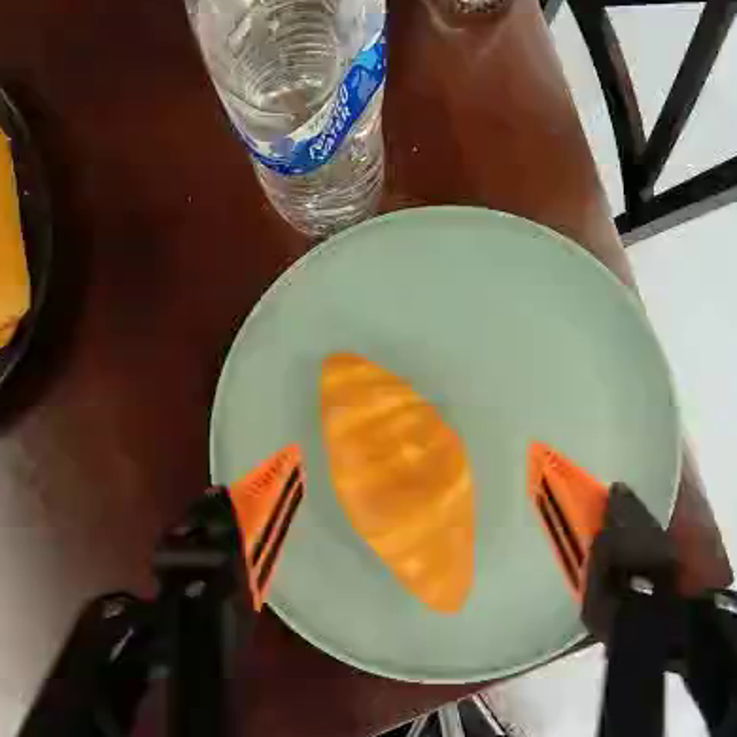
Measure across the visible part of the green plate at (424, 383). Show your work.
Real span ≈ 25.7 cm
Endpoints: (365, 222), (530, 669)
Apparent span = sqrt((530 - 365)^2 + (669 - 222)^2) = 476 px
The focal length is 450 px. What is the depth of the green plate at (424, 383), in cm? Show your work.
Distance from the camera = focal length * real span / apparent span = 450 * 25.7 / 476 = 24.3 cm
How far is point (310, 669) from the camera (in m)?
0.253
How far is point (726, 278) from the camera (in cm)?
103.1
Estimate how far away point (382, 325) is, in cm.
24.8
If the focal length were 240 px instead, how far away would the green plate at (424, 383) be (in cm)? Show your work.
Distance from the camera = focal length * real span / apparent span = 240 * 25.7 / 476 = 13.0 cm
